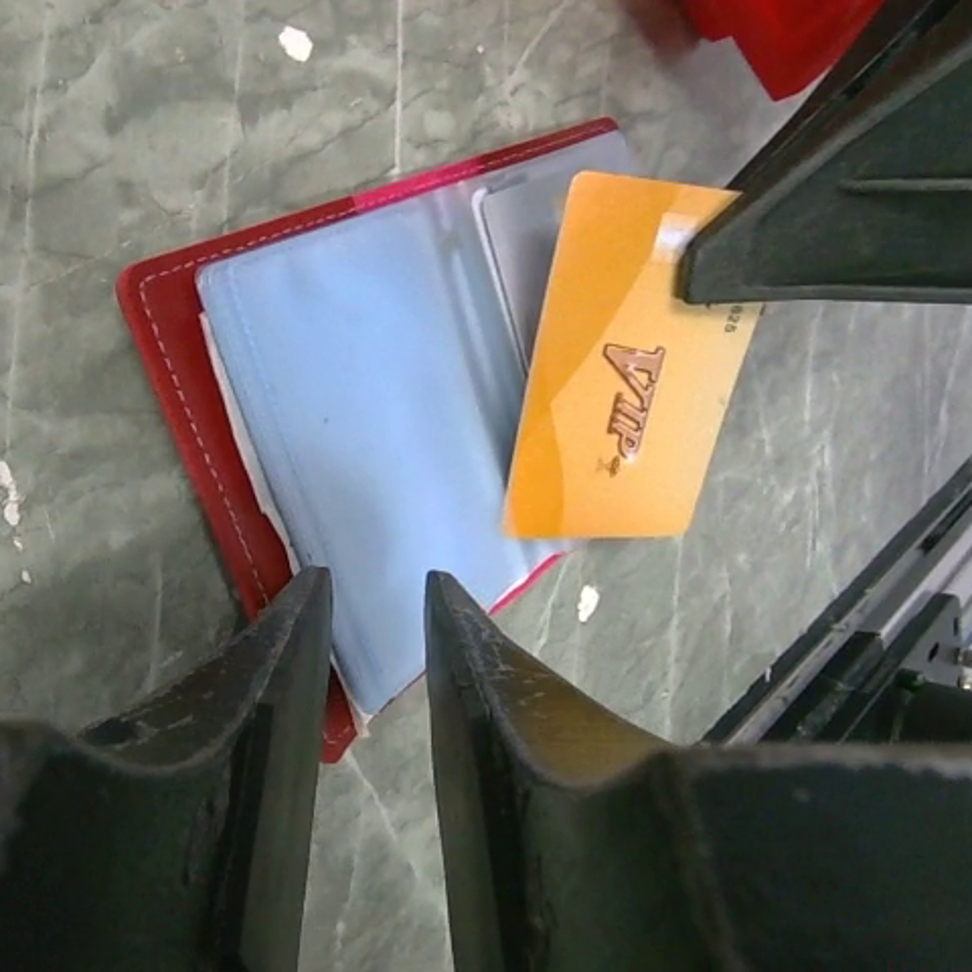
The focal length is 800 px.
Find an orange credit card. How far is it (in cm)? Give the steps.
Location: (636, 365)
Opposite edges: (608, 535), (674, 184)
Size in the image = √((674 − 608)² + (535 − 184)²) = 357 px
True size ≈ 8.5 cm
Depth = focal length × true size / size in the image = 800 × 8.5 / 357 = 19.0 cm
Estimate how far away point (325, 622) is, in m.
0.144
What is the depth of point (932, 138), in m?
0.157
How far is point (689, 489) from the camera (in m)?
0.207
